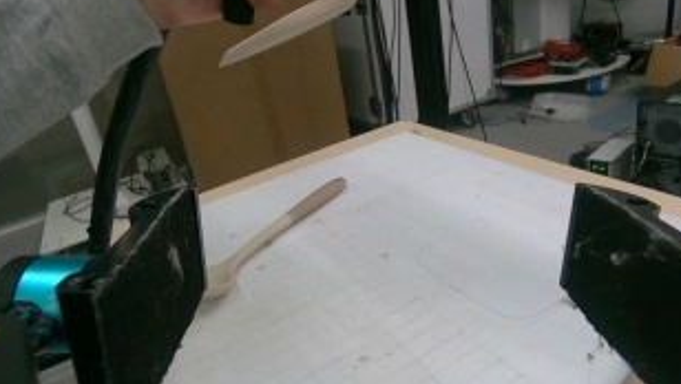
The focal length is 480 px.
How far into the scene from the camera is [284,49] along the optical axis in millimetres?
1998

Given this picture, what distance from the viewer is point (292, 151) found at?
215.9cm

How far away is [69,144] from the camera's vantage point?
2.422 m

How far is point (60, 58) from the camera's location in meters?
0.314

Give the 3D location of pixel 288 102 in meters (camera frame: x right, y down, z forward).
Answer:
(-0.225, -0.387, 2.078)

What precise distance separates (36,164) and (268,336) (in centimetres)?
244.4

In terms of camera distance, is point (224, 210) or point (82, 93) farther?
point (224, 210)

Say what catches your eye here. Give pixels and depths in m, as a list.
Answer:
- wooden spoon (273, 230): 0.570 m

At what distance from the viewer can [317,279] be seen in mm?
488

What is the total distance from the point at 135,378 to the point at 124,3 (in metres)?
0.322

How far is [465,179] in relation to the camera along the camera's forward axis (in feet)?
2.068

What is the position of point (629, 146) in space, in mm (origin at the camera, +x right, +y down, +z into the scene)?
(1034, -163, 1727)

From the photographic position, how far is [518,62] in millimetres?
2846

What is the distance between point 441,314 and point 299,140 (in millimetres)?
1798

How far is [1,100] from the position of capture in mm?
306

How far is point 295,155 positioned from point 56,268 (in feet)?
6.922

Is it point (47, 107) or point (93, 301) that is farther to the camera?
point (47, 107)

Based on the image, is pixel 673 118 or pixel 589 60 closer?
pixel 673 118
